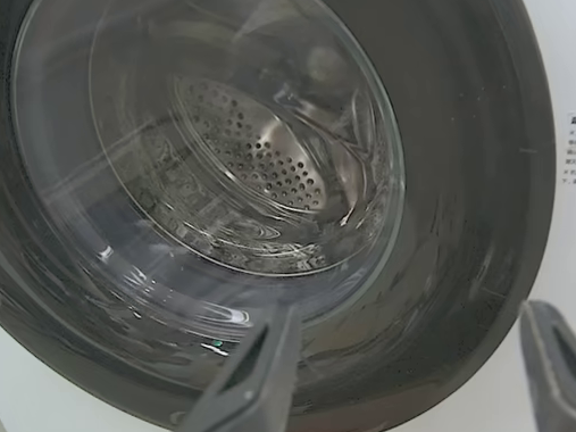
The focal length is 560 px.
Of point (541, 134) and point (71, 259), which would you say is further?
point (71, 259)

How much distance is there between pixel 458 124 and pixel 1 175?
0.358 meters

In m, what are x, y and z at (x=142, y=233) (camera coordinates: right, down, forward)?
(-0.128, 0.017, 0.538)

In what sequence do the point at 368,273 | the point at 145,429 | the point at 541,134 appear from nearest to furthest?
the point at 541,134, the point at 368,273, the point at 145,429

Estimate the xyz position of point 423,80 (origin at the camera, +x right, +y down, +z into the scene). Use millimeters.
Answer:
(80, -81, 338)

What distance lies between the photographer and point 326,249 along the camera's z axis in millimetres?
489

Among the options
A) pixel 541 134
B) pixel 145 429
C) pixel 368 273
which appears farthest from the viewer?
pixel 145 429

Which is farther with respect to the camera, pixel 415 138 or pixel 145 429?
pixel 145 429

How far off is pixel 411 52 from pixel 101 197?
30.8 centimetres

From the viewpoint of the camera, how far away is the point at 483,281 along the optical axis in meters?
0.358

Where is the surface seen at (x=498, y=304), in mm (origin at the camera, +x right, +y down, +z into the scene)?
(140, 58, 356)

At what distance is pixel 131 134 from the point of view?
1.678 feet

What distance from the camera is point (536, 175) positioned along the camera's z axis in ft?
1.047

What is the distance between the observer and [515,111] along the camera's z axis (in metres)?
0.315

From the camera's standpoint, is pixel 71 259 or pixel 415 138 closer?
pixel 415 138

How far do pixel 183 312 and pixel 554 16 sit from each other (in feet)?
1.241

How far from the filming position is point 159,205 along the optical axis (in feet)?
1.753

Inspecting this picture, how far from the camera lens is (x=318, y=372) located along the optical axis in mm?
459

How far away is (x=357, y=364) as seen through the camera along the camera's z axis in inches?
17.41

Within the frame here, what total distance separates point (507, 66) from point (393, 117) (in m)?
0.080

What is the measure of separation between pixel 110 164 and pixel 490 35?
1.112ft

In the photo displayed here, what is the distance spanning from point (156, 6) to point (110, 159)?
14.1 cm

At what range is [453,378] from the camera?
395mm
